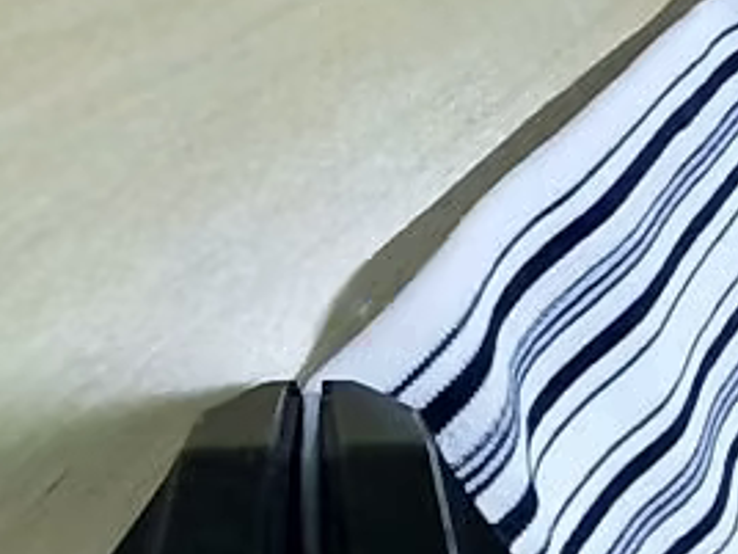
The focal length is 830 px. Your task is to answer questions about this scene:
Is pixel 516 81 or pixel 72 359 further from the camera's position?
pixel 516 81

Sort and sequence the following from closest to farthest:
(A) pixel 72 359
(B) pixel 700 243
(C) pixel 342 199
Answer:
1. (A) pixel 72 359
2. (C) pixel 342 199
3. (B) pixel 700 243

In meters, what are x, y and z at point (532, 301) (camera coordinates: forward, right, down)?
(0.122, 0.024, 0.004)

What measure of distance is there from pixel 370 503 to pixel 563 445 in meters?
0.059

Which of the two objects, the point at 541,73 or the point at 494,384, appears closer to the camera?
the point at 494,384

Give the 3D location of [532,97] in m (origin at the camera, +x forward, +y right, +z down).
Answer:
(0.140, 0.026, -0.029)

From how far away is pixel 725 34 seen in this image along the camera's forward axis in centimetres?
15.6

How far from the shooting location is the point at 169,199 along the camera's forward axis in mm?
104

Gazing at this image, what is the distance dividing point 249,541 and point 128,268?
0.142ft

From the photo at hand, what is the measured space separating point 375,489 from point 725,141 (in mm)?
109

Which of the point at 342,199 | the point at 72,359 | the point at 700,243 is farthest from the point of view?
the point at 700,243

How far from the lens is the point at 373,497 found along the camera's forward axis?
72 mm

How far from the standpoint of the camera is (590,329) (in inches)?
5.08

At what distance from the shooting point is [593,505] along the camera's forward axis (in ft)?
0.411

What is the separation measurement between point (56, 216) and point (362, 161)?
0.044 metres

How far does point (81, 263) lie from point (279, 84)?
3.8 cm

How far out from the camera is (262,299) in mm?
108

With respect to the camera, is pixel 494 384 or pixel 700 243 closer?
pixel 494 384

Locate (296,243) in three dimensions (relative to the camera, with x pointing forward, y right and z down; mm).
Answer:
(113, -10, -4)

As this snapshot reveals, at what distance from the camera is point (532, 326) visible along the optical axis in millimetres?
122

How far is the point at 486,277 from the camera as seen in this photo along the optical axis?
117 millimetres

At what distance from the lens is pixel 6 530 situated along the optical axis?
0.283 feet

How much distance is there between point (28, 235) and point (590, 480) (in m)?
0.086
